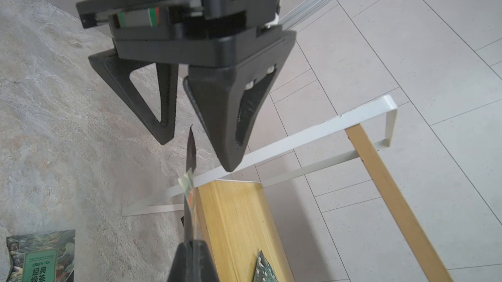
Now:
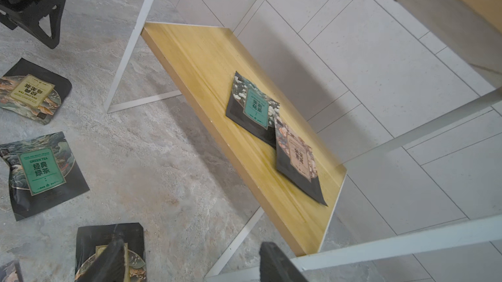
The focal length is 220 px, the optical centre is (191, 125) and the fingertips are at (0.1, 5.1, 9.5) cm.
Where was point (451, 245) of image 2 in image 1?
out of view
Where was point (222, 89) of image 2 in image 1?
[245, 274]
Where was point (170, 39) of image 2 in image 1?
[215, 202]
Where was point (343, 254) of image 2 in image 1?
out of view
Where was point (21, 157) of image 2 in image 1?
[27, 257]
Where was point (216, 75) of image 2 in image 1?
[243, 253]
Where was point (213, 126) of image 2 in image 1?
out of view
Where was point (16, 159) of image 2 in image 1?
[22, 259]
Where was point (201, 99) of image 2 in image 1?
out of view
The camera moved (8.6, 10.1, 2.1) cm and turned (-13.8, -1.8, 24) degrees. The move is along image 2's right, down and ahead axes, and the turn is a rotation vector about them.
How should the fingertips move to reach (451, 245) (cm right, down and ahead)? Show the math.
Match in image 1: out of view, so can't triangulate
Depth by eye: about 12.9 cm
Right of the camera: about 15.4 cm
Down from the camera: about 6.5 cm
Offset = (right, down, depth) - fingertips = (15.4, 6.5, 12.9) - (0.1, 5.1, 9.5) = (15.3, 1.4, 3.4) cm
Is that point where the fingertips would close? no
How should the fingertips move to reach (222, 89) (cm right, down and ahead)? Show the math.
Match in image 1: (245, 274)
Lens distortion: small, but non-square pixels can throw off triangulation
Depth by eye: about 27.4 cm
Right of the camera: about 3.9 cm
Down from the camera: about -4.2 cm
Offset = (right, down, depth) - fingertips = (3.9, -4.2, 27.4) - (0.1, 5.1, 9.5) = (3.8, -9.3, 17.9) cm
Is that point where the fingertips would close? no
